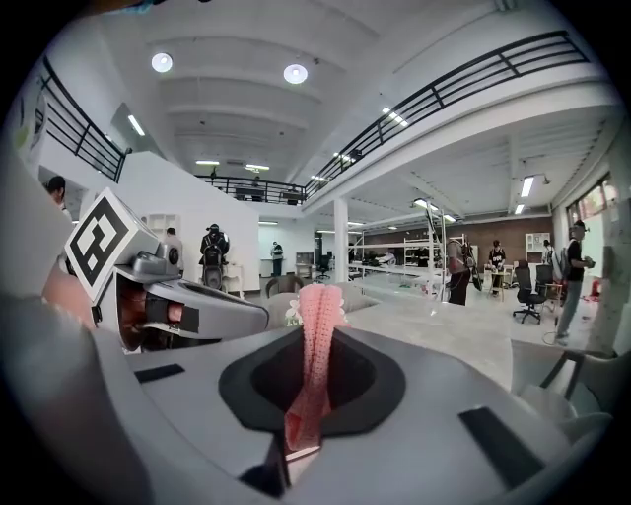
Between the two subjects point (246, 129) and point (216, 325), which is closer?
point (216, 325)

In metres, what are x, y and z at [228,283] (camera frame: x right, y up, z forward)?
(-1.984, -0.730, 2.948)

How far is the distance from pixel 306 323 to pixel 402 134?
279.5cm

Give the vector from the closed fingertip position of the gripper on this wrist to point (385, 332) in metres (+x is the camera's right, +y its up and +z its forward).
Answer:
(0.267, -0.269, 0.402)

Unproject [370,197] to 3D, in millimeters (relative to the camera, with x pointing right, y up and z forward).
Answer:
(1542, 1565, 4138)

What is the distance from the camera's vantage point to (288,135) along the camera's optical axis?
418.6 cm

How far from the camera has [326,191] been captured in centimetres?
386.5

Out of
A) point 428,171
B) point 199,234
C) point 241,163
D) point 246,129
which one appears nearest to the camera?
point 428,171

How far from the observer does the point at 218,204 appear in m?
3.113

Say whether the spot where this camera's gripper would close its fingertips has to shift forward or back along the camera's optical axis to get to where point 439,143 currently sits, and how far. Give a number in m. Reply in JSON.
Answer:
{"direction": "forward", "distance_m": 1.268}

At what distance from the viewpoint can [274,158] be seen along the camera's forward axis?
5301mm

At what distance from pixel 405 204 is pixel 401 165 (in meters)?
2.719

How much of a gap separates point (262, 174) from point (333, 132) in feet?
11.701

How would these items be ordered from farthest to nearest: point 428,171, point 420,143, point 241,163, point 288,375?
point 241,163, point 428,171, point 420,143, point 288,375

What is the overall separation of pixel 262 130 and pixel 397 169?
174.16 inches

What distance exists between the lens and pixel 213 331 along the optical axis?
0.090m

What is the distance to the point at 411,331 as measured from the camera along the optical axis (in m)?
0.486

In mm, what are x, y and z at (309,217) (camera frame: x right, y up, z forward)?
(-357, 1299, 5743)

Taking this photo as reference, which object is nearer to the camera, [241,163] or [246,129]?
[246,129]

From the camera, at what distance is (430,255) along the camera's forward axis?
173.6 cm

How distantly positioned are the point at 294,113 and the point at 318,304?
520.0cm

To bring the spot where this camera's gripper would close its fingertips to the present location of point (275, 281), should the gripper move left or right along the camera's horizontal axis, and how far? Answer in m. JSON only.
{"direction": "left", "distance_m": 0.665}

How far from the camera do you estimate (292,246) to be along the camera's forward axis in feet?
18.824

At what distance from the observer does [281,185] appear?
5.441 metres

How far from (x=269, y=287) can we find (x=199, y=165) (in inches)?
248.55

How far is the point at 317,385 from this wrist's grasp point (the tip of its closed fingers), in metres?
0.047

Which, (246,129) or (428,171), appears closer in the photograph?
(428,171)
